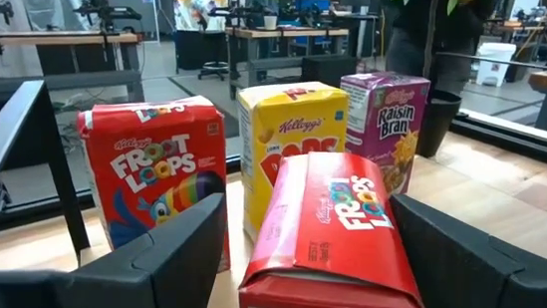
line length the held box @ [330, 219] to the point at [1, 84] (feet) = 9.5
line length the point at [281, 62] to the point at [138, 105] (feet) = 12.2
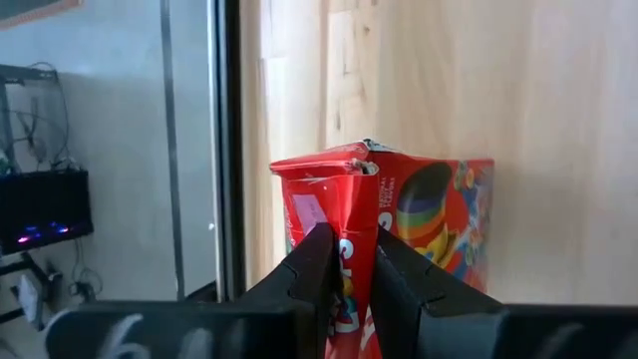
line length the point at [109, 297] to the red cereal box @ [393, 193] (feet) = 9.5
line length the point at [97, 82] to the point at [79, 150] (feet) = 1.8
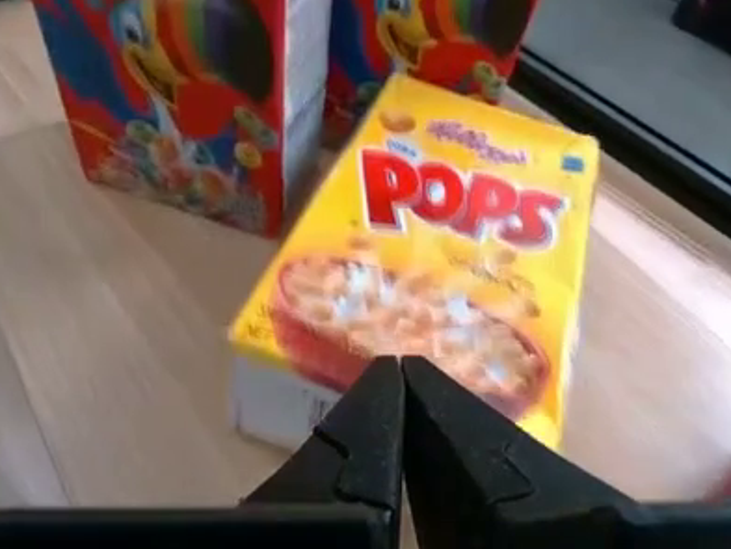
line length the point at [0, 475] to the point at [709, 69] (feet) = 8.7
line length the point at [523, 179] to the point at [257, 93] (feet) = 0.3
